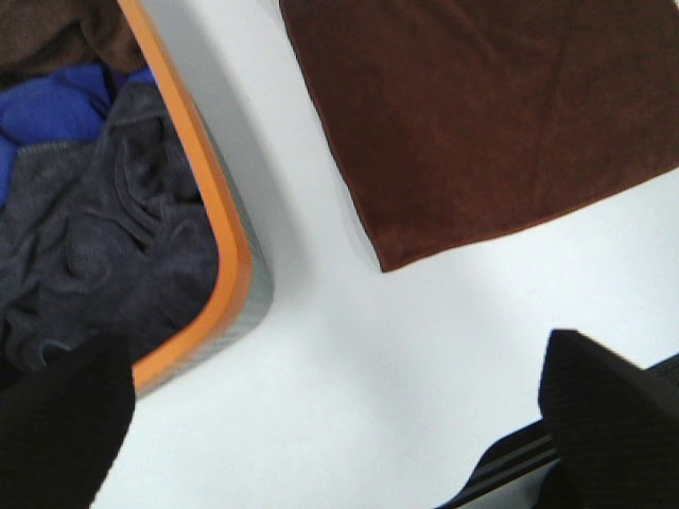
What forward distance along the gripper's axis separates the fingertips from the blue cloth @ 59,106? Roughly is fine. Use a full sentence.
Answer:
The forward offset of the blue cloth @ 59,106 from the gripper's fingertips along the gripper's axis is 314 millimetres.
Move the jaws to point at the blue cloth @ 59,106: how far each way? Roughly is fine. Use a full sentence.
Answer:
Before approaching the blue cloth @ 59,106, the arm must first move 208 millimetres to the left and 18 millimetres up.
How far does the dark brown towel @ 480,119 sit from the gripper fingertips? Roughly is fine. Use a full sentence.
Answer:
The dark brown towel @ 480,119 is located 393 millimetres from the end effector's fingertips.
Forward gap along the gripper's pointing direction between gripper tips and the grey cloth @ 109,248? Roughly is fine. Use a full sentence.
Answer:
The fingertips would draw level with the grey cloth @ 109,248 after a forward move of 223 millimetres.
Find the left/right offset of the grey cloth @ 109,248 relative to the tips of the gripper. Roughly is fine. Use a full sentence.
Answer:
The lateral move that lines the hand up with the grey cloth @ 109,248 is 148 millimetres to the left.
